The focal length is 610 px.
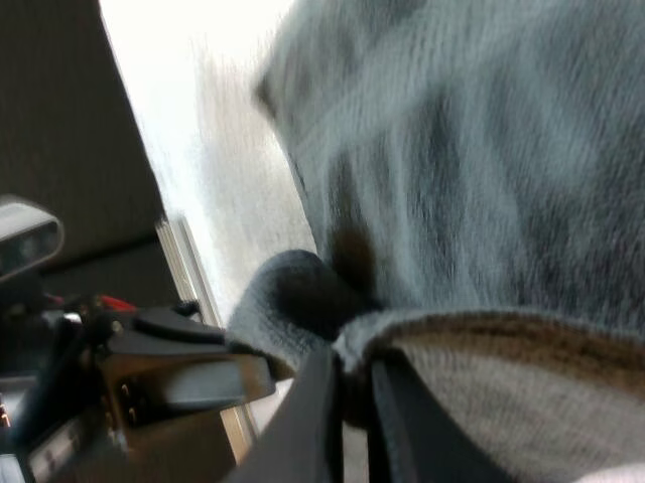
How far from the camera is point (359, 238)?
320mm

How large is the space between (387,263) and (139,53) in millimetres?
405

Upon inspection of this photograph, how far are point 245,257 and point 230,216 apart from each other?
0.04 m

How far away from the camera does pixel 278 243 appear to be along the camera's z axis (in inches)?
16.73

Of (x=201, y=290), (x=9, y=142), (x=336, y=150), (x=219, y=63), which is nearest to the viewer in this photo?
(x=336, y=150)

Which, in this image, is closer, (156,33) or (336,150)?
(336,150)

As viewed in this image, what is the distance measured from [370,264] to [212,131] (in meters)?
0.22

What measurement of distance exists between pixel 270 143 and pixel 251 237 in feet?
0.35

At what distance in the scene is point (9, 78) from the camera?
1.05m

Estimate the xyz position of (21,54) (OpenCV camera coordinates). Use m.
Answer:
(-0.525, -0.335, 1.054)

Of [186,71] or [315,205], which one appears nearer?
[315,205]

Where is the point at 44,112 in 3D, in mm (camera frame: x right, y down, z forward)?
(-496, -242, 1079)

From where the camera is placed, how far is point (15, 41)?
3.439 feet

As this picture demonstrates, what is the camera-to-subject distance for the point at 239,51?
385 millimetres

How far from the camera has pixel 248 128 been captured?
0.41 metres

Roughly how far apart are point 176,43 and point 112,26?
21.0 centimetres

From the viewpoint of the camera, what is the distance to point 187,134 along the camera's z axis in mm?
538

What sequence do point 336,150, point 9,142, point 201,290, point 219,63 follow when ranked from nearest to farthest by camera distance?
point 336,150 → point 219,63 → point 201,290 → point 9,142

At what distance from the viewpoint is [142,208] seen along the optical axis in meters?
1.16

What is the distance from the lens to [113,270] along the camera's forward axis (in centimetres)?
115.3

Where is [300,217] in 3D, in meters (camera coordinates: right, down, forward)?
(-0.018, -0.020, 0.380)

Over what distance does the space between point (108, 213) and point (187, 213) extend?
1.915 feet

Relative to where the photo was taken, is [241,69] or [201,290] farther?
[201,290]
